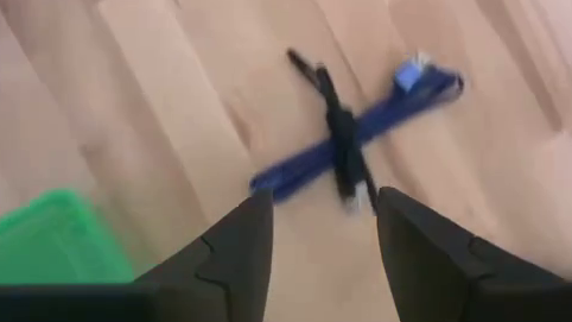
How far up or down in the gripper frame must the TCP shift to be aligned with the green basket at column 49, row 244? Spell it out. Nine centimetres down
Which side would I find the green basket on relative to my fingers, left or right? Left
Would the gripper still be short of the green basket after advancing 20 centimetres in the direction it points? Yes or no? No
